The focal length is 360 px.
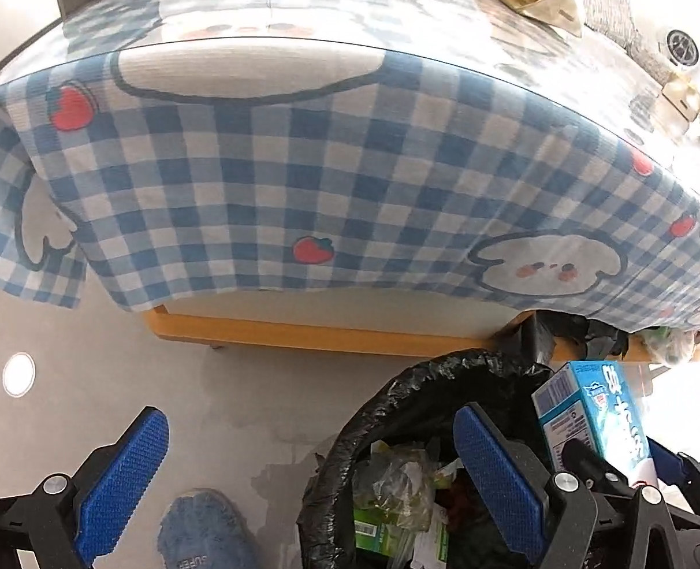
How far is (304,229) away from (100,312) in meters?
0.515

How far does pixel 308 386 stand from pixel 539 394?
372mm

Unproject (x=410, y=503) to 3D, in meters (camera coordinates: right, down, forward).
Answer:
(0.075, 0.244, 0.344)

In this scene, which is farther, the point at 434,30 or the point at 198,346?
the point at 198,346

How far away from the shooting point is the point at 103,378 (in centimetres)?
44.6

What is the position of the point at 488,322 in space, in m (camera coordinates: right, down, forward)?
(0.148, 0.037, 0.357)

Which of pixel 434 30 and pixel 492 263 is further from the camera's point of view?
pixel 492 263

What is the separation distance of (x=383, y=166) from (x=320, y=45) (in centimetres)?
5.7

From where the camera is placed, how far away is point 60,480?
0.168 feet

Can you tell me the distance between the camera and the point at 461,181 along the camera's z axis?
150 millimetres

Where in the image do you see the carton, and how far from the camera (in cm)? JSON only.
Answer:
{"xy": [592, 415], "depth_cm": 15.3}

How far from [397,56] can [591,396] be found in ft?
0.637

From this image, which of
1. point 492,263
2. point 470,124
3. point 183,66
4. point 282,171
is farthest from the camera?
point 492,263

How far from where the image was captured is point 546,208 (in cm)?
16.2

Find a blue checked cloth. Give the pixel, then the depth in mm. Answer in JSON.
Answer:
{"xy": [313, 167], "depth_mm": 145}

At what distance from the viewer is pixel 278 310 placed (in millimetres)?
336

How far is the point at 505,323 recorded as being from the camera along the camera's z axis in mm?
364

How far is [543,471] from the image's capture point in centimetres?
7.1

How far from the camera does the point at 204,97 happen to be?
110mm
